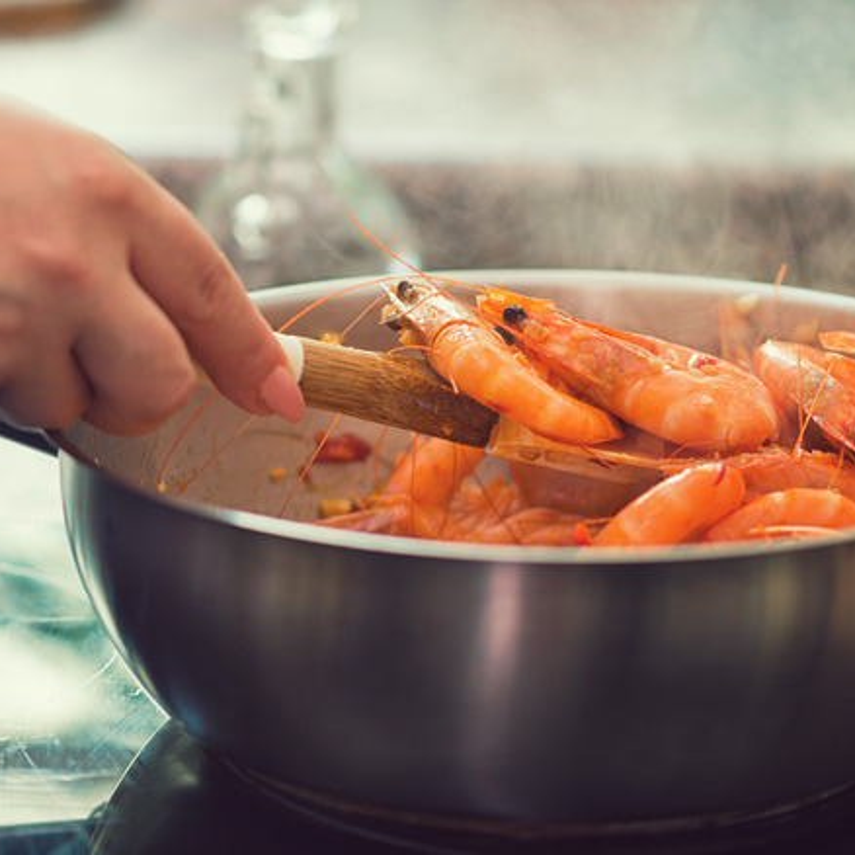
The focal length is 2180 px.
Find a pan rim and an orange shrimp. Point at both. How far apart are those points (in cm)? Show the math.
Pan rim: pixel (695, 549), depth ≈ 46.2 cm
Orange shrimp: pixel (639, 375), depth ≈ 62.1 cm
Difference in the image plane ≈ 4.1 cm
Depth difference = 62.1 - 46.2 = 15.9 cm
Total distance = sqrt(difference in the image plane^2 + depth difference^2) = sqrt(4.1^2 + 15.9^2) = 16.4 cm
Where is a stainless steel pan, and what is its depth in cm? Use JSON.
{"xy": [563, 623], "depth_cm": 45.9}
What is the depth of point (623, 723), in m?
0.468
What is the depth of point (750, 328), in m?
0.653
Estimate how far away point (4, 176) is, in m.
0.463
